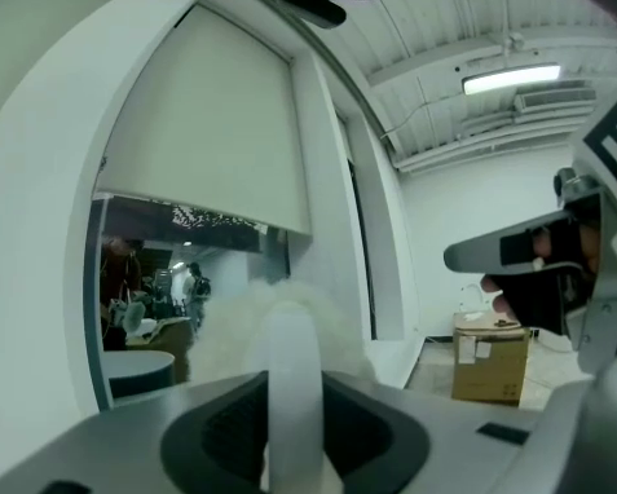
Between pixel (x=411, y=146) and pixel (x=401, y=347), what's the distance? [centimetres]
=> 291.8cm
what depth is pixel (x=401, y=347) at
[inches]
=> 47.9in
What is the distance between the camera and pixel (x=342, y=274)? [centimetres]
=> 80.8cm
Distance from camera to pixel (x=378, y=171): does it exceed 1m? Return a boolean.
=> True
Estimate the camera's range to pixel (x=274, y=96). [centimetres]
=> 97.4cm
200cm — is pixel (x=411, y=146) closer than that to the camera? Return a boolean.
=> False
